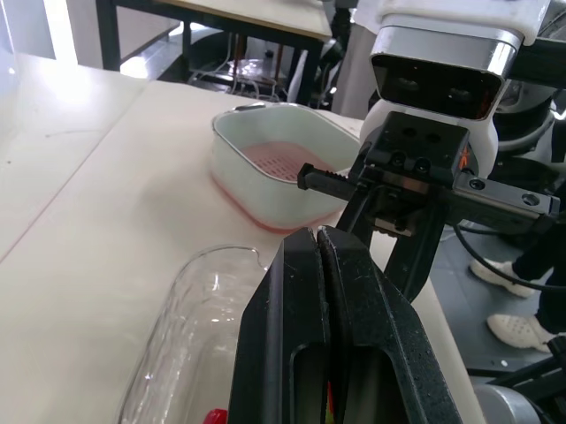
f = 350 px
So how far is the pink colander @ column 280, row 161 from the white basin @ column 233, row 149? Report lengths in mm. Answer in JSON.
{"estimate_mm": 112}
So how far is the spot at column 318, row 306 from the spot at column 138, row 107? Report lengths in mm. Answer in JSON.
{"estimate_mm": 538}
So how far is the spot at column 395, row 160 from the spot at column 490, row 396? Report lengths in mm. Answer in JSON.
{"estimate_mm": 385}
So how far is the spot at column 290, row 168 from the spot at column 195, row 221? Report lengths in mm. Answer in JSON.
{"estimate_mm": 140}
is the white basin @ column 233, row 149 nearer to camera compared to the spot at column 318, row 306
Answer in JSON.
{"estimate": false}
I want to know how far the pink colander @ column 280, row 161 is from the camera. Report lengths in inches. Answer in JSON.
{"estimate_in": 17.3}
